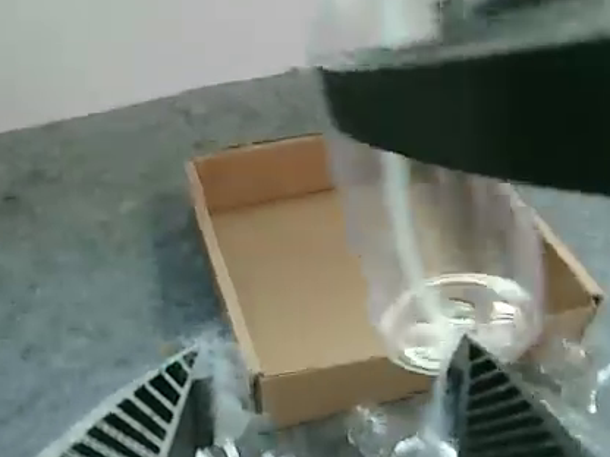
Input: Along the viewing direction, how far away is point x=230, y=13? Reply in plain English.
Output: 46.6cm.
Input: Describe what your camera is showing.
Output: An open, shallow brown cardboard box sits on a mottled grey surface, with a blurry clear container and a dark band in front of it and ridged gripper fingers at the bottom of the view.
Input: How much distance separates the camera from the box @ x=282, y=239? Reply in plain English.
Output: Somewhere near 36.2cm.
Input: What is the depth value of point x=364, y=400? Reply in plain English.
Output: Roughly 28.3cm from the viewpoint.
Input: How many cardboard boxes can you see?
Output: There is one cardboard box.
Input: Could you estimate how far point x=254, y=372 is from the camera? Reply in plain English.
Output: It's roughly 25.3cm from the lens.
